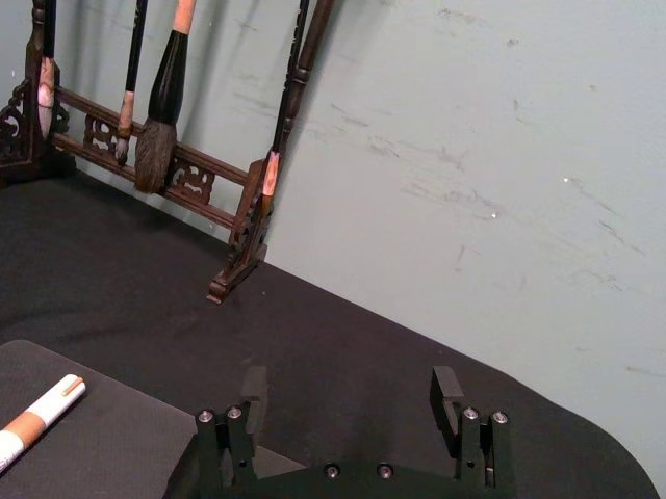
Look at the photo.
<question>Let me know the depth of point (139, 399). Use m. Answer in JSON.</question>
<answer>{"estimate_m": 0.257}</answer>
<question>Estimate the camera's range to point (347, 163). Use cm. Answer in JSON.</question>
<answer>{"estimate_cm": 38.9}</answer>
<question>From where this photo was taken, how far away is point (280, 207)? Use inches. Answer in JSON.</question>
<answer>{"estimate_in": 16.7}</answer>
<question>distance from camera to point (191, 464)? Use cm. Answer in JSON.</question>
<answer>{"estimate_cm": 21.8}</answer>
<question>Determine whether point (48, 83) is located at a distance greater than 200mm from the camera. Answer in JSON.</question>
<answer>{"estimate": true}</answer>
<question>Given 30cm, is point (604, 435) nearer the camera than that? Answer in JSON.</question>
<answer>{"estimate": false}</answer>
